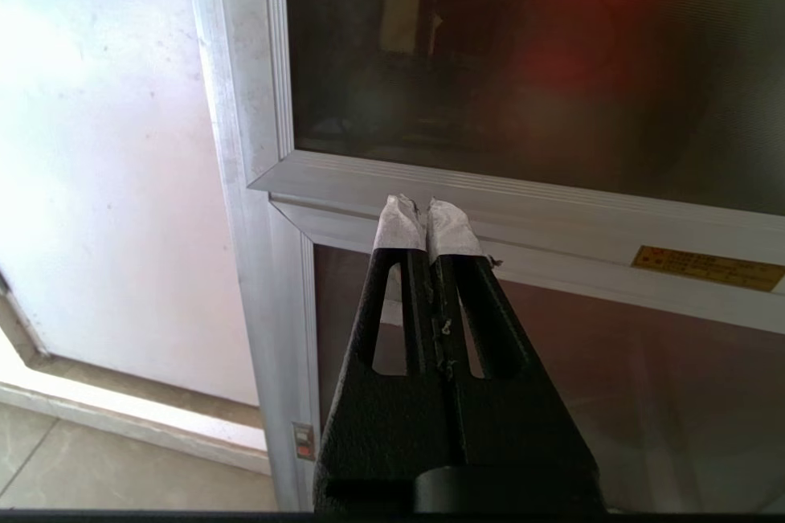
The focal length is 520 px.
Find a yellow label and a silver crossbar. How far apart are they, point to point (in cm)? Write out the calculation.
Yellow label: at (710, 267), depth: about 31.8 cm
Silver crossbar: at (586, 218), depth: about 31.9 cm
Gap in the image plane: about 8.4 cm
Depth gap = 31.9 - 31.8 = 0.1 cm
Distance = sqrt(gap in the image plane^2 + depth gap^2) = sqrt(8.4^2 + 0.1^2) = 8.4 cm
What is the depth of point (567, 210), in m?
0.32
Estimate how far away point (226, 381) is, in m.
0.98
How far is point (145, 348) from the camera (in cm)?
97.2
